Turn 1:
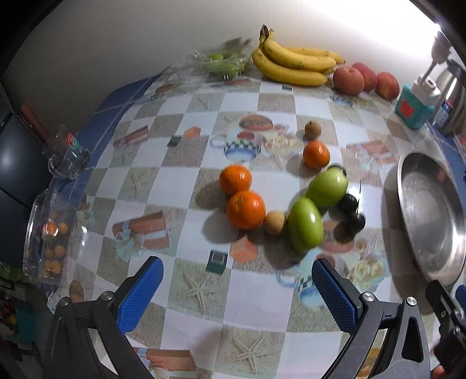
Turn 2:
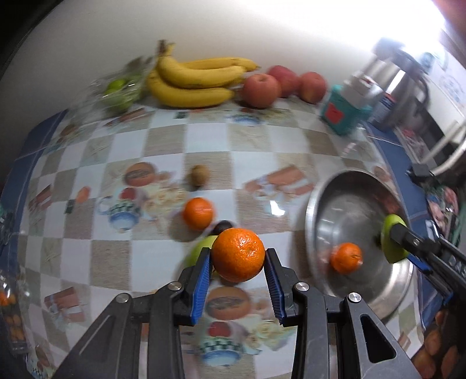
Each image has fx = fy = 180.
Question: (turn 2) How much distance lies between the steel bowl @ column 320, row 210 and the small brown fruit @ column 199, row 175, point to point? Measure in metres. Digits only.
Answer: 0.163

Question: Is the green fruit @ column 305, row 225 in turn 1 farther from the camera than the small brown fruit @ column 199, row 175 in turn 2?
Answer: No.

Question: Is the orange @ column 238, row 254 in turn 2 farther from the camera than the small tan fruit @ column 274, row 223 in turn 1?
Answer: No.

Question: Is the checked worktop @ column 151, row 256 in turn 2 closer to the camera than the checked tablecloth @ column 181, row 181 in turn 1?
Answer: Yes.

